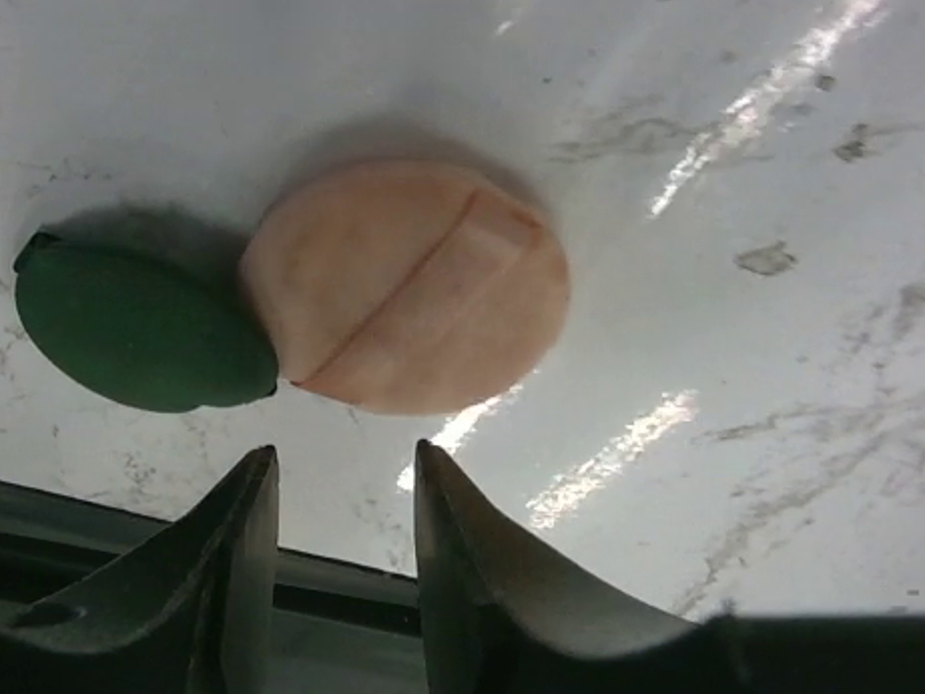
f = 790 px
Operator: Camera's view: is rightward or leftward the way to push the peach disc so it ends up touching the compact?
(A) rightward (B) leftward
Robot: B
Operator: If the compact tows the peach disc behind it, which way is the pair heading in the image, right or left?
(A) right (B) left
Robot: B
